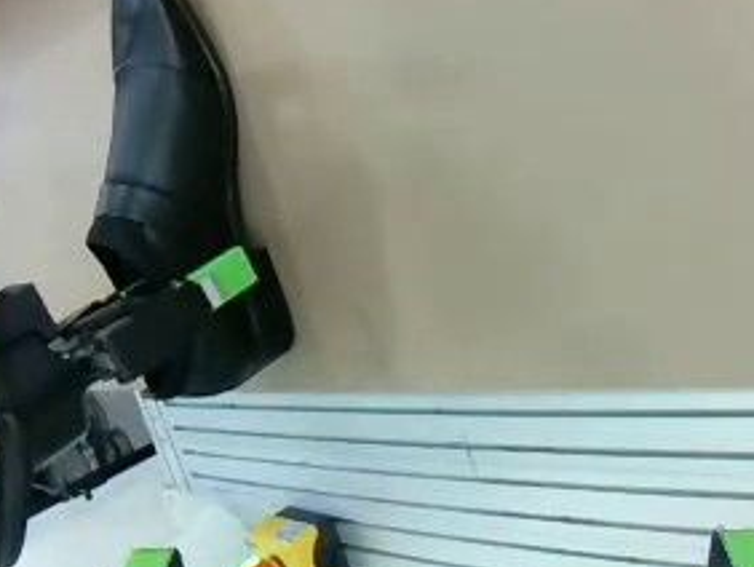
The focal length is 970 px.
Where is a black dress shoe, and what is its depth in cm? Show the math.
Location: (169, 212)
Edges: (99, 197), (236, 161)
Size in the image = √((236 - 99)² + (197 - 161)²) = 142 px
Real size ≈ 8.8 cm
Distance = focal length · real size / size in the image = 970 · 8.8 / 142 = 60.1 cm
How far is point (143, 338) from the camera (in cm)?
50.7
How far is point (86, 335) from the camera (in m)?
0.49
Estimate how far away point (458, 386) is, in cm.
53.9
